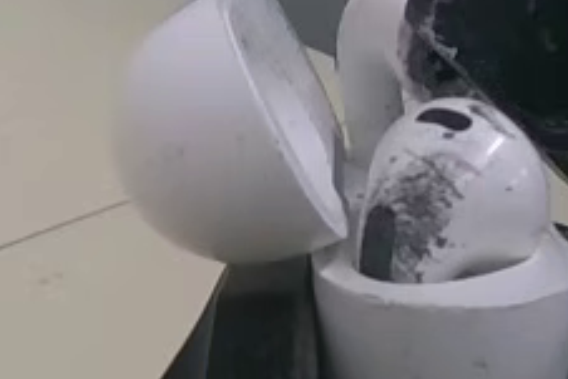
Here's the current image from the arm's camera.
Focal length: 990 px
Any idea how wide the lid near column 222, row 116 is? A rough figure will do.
Best guess: 18 millimetres.
